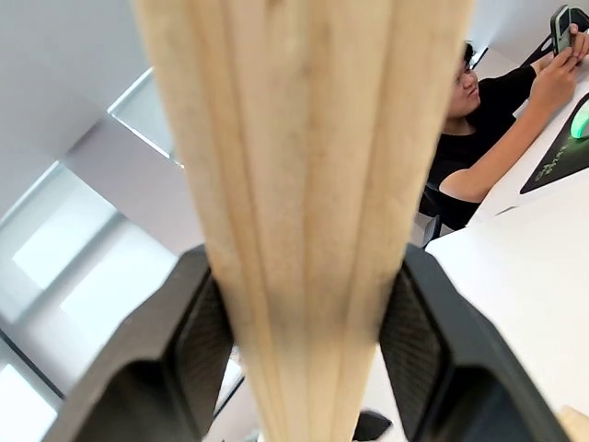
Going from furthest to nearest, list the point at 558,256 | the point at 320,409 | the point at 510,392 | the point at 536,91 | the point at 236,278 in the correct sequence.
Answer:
the point at 536,91 → the point at 558,256 → the point at 320,409 → the point at 236,278 → the point at 510,392

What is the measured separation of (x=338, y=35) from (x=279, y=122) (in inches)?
0.58

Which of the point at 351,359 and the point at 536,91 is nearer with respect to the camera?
the point at 351,359

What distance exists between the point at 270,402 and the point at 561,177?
1.966 feet

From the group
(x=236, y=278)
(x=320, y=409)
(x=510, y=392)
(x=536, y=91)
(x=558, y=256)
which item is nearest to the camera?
(x=510, y=392)

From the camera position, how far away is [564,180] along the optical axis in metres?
0.45

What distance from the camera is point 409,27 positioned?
0.04m

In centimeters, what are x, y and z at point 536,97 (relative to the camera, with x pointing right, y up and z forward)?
(56.9, 33.0, 66.8)

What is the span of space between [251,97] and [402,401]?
7.6cm

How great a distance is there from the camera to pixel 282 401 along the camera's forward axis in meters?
0.09

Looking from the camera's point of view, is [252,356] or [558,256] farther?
[558,256]

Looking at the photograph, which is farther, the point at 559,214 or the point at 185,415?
the point at 559,214

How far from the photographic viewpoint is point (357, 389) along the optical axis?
9.5 centimetres

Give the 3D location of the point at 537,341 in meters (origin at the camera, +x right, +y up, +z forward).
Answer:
(0.250, -0.113, 0.293)

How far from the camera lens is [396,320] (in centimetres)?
7.1

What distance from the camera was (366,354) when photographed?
8.4 cm

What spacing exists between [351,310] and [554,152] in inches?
28.01

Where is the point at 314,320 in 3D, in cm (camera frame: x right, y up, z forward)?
(0.4, -2.2, 7.1)

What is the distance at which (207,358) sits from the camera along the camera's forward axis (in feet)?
0.21

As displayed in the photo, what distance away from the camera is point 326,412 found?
97 mm

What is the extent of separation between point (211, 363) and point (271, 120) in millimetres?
57

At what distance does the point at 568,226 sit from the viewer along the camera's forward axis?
1.207 ft

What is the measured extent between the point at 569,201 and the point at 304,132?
0.53 m
